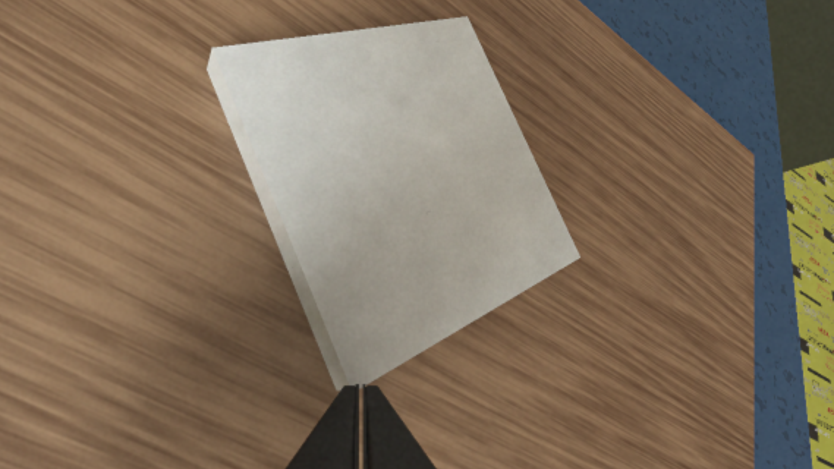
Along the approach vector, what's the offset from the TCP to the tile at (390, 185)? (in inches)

1.4 in

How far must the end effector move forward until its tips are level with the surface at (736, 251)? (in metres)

0.106 m

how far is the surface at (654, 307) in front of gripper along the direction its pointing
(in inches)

2.7 in

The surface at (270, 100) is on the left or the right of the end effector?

Left

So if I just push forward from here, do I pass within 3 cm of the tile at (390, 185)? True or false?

False

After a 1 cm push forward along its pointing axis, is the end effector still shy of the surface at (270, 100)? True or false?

True

